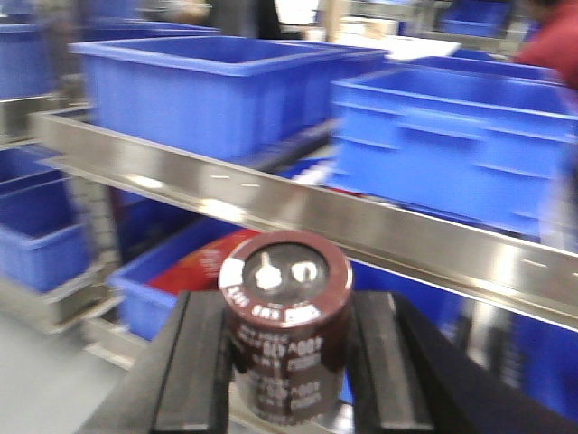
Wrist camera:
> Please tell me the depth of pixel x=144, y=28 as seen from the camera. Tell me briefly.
It's roughly 1.240 meters from the lens.
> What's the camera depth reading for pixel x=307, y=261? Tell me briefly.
That's 0.107 meters.
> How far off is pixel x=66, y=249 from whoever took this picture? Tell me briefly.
I'd estimate 1.324 meters.
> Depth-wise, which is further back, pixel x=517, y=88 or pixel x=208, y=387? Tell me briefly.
Pixel x=517, y=88 sits farther back.
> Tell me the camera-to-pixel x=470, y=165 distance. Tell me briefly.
Roughly 0.597 meters.
